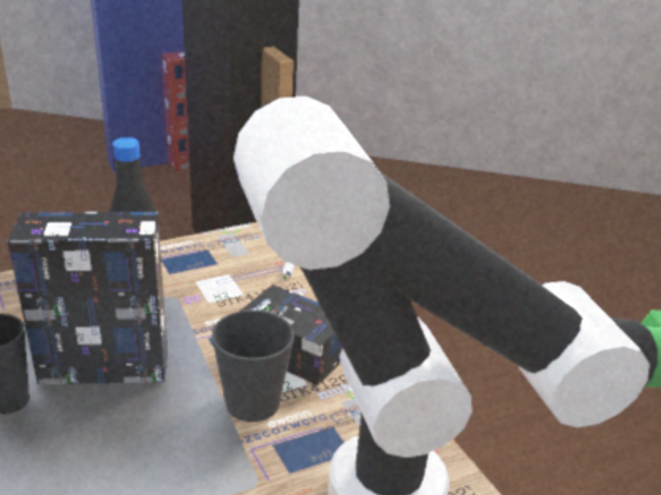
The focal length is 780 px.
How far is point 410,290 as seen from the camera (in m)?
0.609

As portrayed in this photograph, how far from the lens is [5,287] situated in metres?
1.061

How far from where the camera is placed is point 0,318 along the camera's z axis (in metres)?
0.844

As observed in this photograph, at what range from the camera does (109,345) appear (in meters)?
0.874

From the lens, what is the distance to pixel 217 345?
2.678ft

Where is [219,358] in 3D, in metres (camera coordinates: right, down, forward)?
(-0.120, 0.119, 0.823)

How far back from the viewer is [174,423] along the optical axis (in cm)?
85.3

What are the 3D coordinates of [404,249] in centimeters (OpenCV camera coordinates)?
(5.3, 0.2, 58.1)

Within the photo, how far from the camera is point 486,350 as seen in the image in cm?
233.8

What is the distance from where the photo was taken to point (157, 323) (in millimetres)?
866

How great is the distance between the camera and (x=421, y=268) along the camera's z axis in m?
0.592
